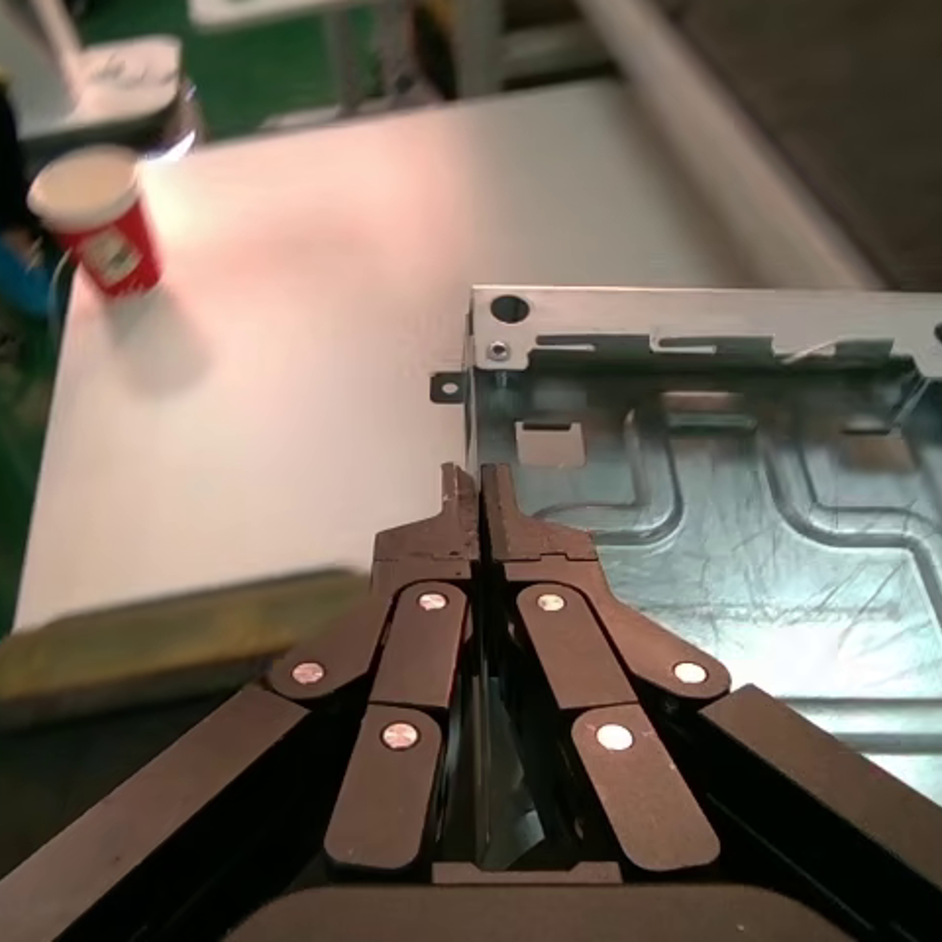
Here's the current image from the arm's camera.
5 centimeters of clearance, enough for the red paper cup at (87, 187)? No.
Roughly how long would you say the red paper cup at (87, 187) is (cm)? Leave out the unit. 12.4
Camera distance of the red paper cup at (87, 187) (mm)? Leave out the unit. 709
